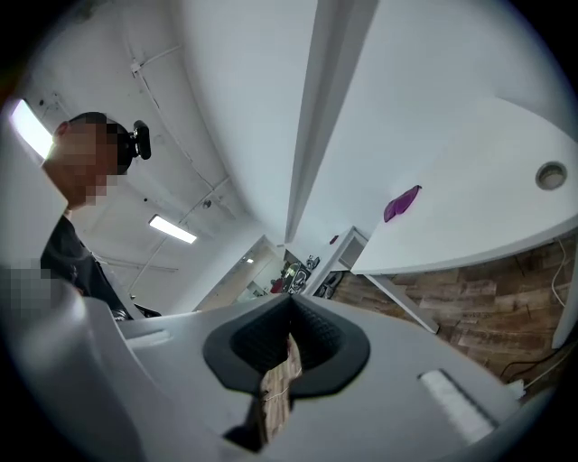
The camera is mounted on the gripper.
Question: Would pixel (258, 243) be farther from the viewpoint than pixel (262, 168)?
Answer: yes

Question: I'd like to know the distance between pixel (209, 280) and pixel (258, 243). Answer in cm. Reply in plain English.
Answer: Estimated: 180 cm.

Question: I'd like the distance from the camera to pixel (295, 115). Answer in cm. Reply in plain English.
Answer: Looks like 64 cm.

